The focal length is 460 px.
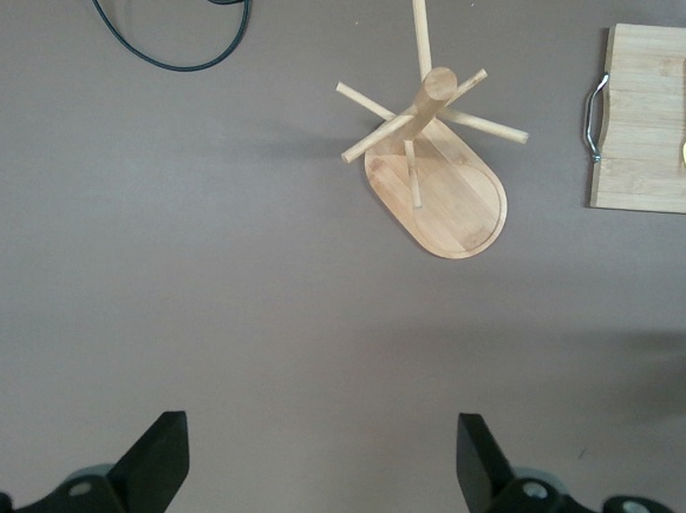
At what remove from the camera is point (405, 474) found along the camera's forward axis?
25.94 inches

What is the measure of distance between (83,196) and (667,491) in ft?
3.10

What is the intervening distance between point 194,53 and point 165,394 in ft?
1.55

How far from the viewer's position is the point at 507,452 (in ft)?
2.15

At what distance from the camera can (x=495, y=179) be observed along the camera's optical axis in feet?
2.02

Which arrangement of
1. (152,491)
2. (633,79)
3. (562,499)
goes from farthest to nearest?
1. (633,79)
2. (152,491)
3. (562,499)

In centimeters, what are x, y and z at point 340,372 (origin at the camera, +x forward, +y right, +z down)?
(64.8, -0.3, 16.5)

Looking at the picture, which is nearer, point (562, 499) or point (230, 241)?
point (562, 499)

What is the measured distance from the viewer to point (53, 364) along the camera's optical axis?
648 mm

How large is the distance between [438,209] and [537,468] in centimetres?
41.0

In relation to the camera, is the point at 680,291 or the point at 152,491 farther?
the point at 680,291

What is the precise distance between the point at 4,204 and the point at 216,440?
1.444 feet

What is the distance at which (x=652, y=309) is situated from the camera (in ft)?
2.10

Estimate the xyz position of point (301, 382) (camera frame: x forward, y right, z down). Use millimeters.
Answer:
(649, -59, 180)

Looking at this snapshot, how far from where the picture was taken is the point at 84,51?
61.6cm

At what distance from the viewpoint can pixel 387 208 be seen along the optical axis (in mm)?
631

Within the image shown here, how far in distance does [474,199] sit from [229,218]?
33.4 centimetres

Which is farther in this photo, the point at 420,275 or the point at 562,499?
the point at 420,275

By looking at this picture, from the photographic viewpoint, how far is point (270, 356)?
64.6cm

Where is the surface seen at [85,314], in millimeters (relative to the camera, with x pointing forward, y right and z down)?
(643, -361, 81)

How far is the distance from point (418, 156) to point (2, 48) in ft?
1.86

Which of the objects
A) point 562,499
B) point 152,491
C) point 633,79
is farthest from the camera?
point 633,79

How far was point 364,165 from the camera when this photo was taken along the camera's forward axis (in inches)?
24.65
